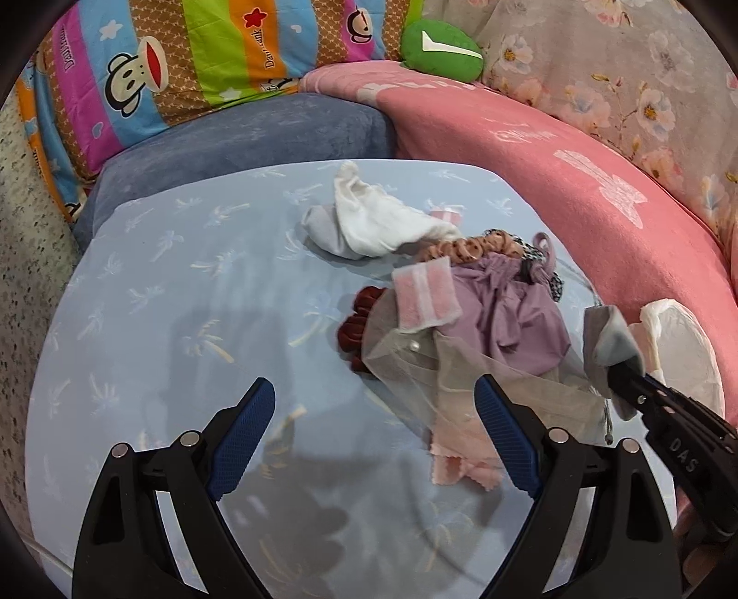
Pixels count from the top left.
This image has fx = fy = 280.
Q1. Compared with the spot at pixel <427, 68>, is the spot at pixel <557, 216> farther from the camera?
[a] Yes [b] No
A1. b

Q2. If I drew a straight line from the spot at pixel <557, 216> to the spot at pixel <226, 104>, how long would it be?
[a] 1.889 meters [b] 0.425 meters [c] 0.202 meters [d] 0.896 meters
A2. d

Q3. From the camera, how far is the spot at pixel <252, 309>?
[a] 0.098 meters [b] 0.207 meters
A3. b

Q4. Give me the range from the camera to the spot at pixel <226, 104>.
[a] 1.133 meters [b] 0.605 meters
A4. b

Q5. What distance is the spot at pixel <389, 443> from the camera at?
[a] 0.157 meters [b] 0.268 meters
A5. a

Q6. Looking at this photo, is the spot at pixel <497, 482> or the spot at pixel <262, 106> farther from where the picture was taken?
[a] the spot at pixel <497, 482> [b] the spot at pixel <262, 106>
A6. b

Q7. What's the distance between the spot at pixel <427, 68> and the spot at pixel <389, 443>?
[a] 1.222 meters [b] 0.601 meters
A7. a

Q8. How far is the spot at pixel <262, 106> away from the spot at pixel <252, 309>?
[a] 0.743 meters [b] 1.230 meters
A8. a

